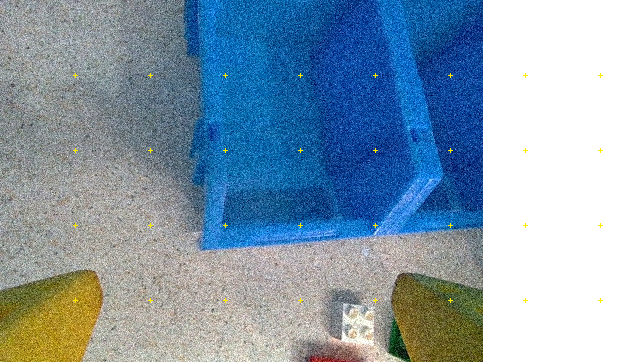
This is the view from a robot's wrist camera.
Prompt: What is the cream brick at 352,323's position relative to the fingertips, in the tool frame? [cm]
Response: Estimate: 9.5 cm to the right, 15.6 cm down and 10.6 cm forward.

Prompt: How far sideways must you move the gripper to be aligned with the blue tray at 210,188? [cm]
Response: 2.0 cm to the left, more or less.

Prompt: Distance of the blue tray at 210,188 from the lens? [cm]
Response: 16.5 cm from the camera.

